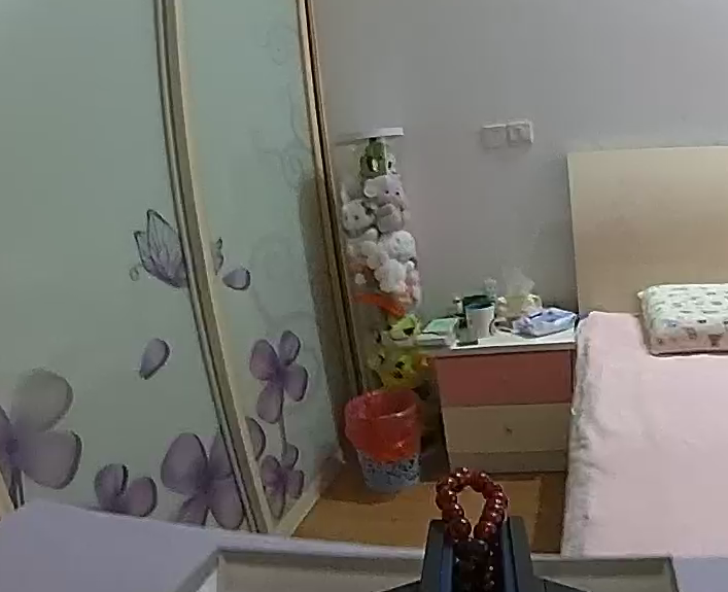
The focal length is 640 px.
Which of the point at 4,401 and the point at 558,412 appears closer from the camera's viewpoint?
the point at 4,401

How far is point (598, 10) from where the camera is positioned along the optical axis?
1944 millimetres

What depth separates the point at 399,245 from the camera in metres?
2.163

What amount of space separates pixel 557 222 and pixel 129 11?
1.531m

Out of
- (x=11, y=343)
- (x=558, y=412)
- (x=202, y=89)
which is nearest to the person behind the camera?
(x=11, y=343)

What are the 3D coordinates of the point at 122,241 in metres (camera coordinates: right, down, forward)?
(-0.559, -0.136, 1.391)

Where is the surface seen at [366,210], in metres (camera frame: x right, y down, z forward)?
(0.003, -0.290, 2.157)

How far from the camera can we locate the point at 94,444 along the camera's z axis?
1.241 m

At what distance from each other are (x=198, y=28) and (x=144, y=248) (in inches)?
25.98

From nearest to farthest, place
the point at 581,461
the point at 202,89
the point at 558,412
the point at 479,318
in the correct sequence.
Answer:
the point at 581,461 < the point at 202,89 < the point at 558,412 < the point at 479,318

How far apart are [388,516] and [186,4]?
1.628 metres

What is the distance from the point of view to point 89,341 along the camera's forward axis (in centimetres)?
126.8

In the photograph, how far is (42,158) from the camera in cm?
116.5

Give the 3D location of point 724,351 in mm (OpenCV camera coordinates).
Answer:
(984, 135, 1544)

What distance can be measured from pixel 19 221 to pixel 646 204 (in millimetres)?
1820

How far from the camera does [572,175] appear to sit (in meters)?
2.045

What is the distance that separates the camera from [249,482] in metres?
1.720

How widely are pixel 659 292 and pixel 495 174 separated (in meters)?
0.703

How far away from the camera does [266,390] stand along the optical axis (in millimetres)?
1883

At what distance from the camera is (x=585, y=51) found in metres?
1.989

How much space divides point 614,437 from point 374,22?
173.2 cm

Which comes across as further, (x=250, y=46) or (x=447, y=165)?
(x=447, y=165)

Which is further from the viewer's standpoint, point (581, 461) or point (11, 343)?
point (581, 461)
